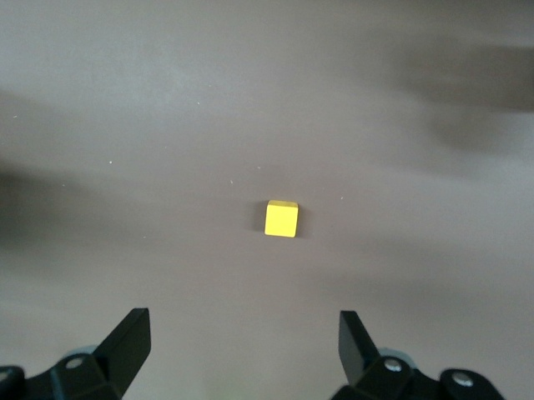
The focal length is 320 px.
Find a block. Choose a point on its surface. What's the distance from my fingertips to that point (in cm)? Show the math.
Where the fingertips would meet: pixel (247, 318), depth ~ 16.4 cm
Block: pixel (280, 217), depth ~ 52.5 cm
Ahead = object depth - fingertip depth = 52.5 - 16.4 = 36.1 cm
Right of the fingertips ~ 3.0 cm
Down from the fingertips ~ -3.3 cm
Distance = sqrt(ahead**2 + right**2 + down**2) = sqrt(36.1**2 + 3.0**2 + (-3.3)**2) = 36.4 cm
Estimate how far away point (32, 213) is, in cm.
60.1
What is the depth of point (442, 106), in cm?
51.5
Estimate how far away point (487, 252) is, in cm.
55.2
